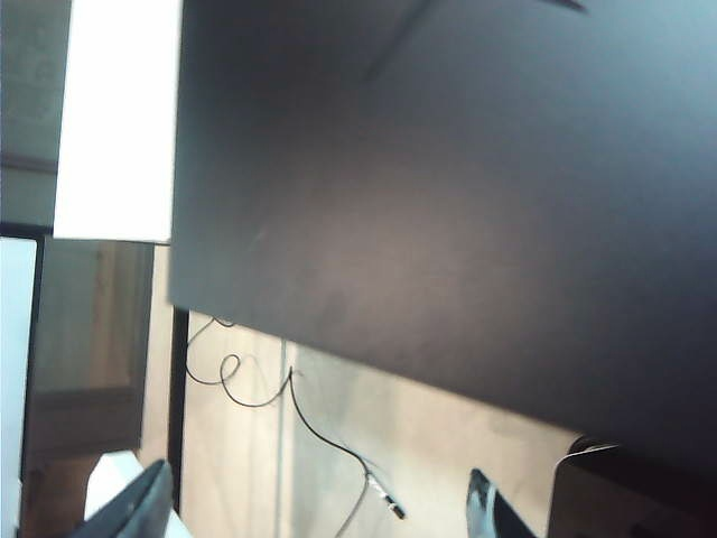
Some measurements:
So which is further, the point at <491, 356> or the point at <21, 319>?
the point at <21, 319>
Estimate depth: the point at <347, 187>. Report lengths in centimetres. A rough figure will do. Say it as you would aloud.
fourteen centimetres
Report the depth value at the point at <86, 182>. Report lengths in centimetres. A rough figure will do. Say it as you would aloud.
fifty-three centimetres
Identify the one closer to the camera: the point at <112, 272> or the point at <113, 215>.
the point at <113, 215>
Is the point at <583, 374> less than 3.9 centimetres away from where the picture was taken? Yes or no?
no
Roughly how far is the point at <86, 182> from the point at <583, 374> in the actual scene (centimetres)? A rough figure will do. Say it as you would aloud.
fifty-six centimetres
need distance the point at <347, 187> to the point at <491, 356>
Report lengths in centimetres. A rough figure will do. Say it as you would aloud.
seven centimetres
